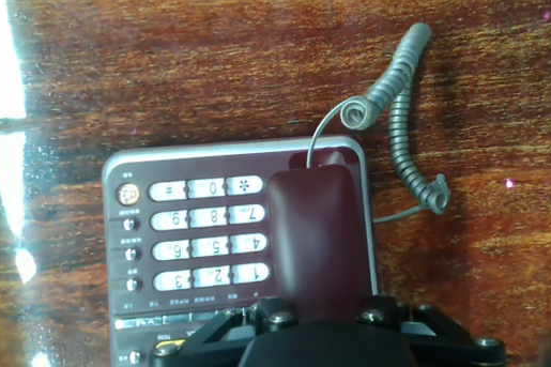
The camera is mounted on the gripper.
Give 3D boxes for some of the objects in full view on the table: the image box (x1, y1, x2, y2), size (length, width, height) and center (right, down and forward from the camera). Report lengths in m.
gray coiled cord: [307, 24, 450, 223], [0.124, 0.090, 0.067], [0.063, -0.035, 0.296] m

